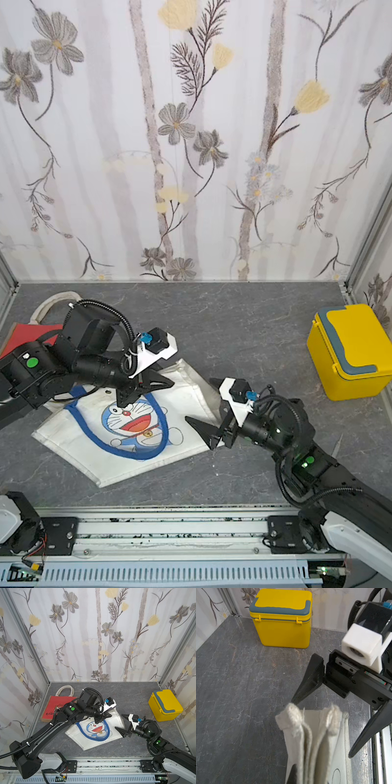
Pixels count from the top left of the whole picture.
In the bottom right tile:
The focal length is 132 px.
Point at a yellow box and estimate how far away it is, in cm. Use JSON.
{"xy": [282, 620], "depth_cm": 43.7}
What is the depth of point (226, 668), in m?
0.483
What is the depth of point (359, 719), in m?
0.394
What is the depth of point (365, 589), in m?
0.505
